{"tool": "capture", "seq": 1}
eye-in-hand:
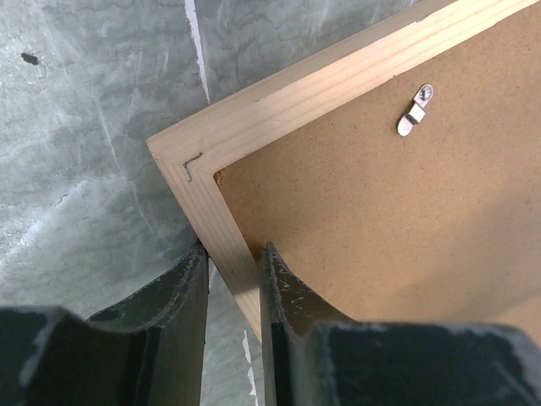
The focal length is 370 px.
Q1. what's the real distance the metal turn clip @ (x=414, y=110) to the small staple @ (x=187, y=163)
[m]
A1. 0.095

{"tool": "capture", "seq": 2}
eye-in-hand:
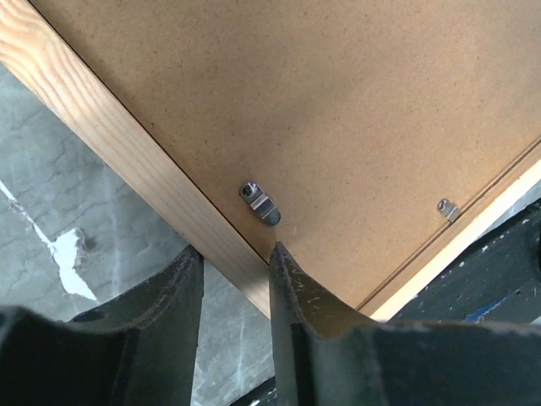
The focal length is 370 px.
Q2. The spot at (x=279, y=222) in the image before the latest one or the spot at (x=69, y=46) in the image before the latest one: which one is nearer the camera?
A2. spot at (x=69, y=46) in the image before the latest one

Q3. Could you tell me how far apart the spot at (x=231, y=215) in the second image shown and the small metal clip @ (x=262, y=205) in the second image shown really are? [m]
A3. 0.012

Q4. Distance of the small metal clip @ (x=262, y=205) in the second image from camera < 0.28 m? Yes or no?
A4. yes

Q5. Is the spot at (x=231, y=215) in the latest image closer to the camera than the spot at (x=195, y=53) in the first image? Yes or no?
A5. no

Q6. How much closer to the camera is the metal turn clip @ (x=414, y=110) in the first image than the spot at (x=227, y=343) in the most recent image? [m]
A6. 0.028

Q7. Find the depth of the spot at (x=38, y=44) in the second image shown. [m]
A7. 0.092

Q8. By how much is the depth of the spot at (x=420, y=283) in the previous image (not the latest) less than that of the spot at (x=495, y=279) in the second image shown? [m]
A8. 0.067

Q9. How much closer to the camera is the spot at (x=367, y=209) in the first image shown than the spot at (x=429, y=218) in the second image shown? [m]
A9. 0.030

